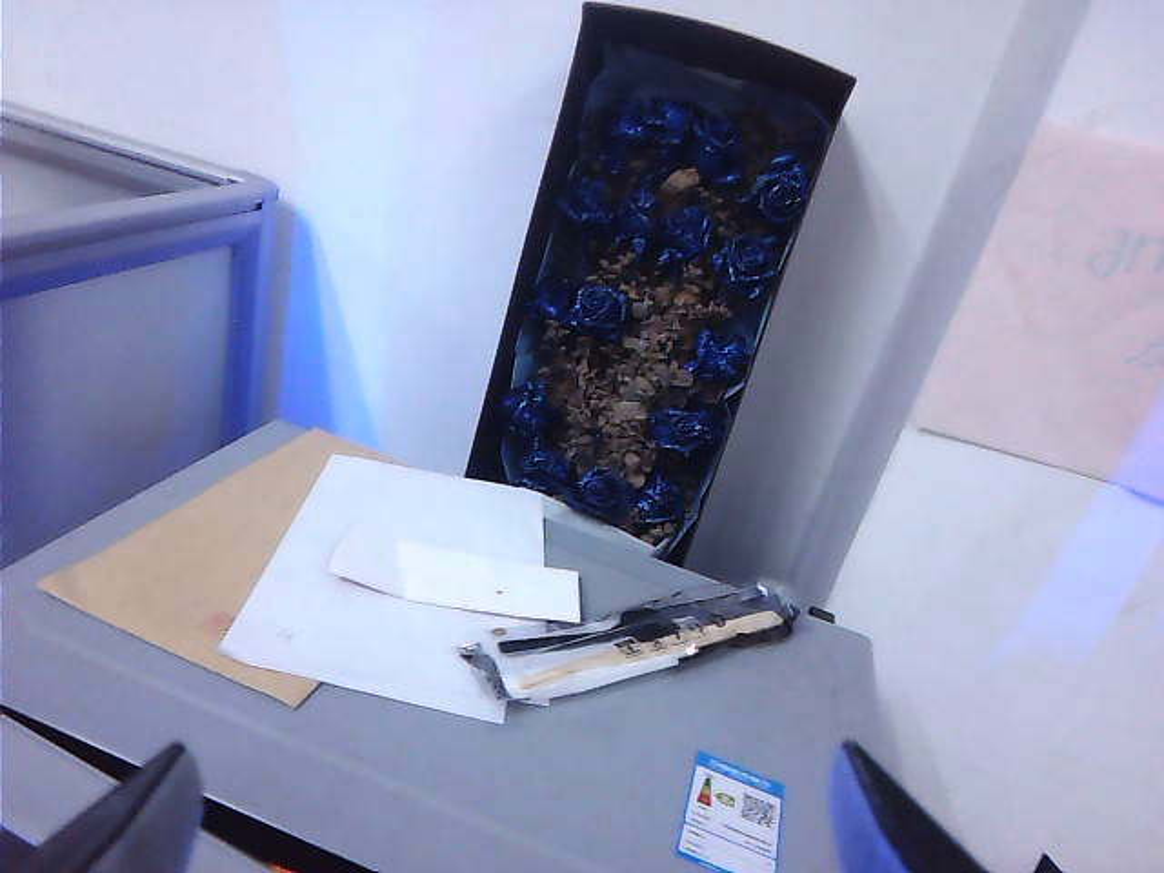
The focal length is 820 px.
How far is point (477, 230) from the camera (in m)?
0.809
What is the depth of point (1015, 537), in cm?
61.0
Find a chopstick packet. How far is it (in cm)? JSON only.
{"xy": [639, 637], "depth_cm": 46.7}
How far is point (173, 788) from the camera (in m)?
0.087
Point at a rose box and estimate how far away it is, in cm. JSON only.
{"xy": [664, 273], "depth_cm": 70.3}
